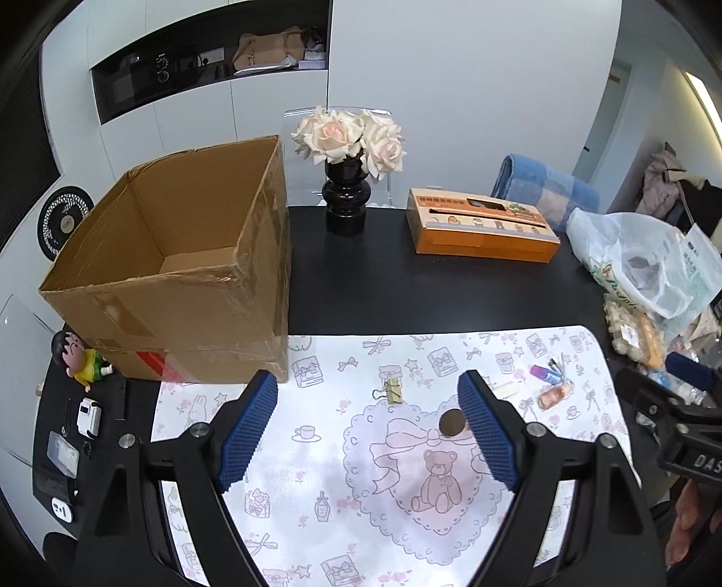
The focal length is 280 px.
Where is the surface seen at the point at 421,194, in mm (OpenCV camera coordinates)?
(111, -214, 538)

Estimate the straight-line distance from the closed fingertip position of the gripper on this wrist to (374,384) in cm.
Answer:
24.3

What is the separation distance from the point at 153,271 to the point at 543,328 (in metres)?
0.744

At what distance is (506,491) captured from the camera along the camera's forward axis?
26.8 centimetres

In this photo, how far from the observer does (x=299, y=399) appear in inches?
13.29

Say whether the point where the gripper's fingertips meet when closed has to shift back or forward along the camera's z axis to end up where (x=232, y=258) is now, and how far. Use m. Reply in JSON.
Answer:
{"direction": "forward", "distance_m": 0.048}

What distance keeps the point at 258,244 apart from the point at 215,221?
27.5 centimetres

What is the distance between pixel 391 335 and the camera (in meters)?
0.409

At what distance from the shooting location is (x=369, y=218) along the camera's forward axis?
0.582m

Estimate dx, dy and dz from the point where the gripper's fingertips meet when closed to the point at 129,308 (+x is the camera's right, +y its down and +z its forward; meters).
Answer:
(-0.218, -0.026, 0.055)

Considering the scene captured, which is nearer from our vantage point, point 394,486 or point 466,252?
point 394,486

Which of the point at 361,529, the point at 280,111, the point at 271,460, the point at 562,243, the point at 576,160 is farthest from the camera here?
the point at 576,160

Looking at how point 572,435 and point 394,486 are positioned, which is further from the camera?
point 572,435

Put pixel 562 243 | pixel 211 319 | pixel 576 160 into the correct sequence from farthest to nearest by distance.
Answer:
pixel 576 160, pixel 562 243, pixel 211 319

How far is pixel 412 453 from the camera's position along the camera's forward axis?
30.5 centimetres

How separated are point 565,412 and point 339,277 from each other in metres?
0.447

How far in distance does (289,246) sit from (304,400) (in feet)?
0.807

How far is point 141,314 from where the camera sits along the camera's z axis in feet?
0.640

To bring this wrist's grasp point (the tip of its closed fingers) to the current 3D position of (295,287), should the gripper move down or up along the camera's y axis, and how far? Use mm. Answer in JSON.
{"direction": "up", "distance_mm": 53}

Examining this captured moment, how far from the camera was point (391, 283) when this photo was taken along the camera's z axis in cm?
47.2

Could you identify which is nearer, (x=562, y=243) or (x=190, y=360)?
(x=190, y=360)

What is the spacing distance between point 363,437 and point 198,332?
22.6 centimetres

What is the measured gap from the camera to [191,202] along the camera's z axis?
38.4 centimetres

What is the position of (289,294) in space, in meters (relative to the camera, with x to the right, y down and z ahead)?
(-0.127, -0.006, 0.441)

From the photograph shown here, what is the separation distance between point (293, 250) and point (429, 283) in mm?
258

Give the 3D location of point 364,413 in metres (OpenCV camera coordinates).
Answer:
(-0.004, 0.147, 0.335)

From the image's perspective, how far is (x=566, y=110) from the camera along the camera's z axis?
92.8 centimetres
